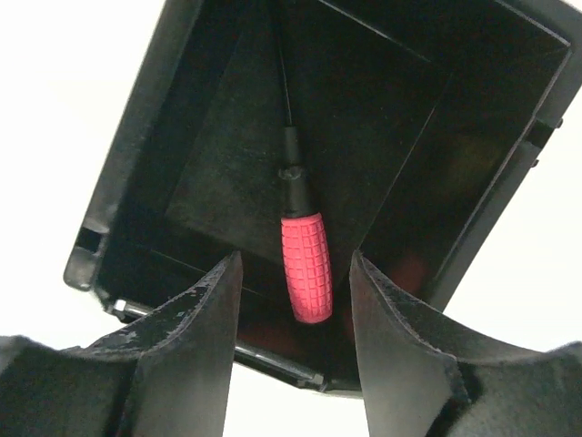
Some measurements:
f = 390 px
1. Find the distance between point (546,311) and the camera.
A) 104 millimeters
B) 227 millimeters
B
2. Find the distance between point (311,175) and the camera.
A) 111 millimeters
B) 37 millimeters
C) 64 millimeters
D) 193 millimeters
D
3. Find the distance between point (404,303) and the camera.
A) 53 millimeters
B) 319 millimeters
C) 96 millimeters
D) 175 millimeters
C
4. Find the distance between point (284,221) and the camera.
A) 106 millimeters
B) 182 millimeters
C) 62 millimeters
B
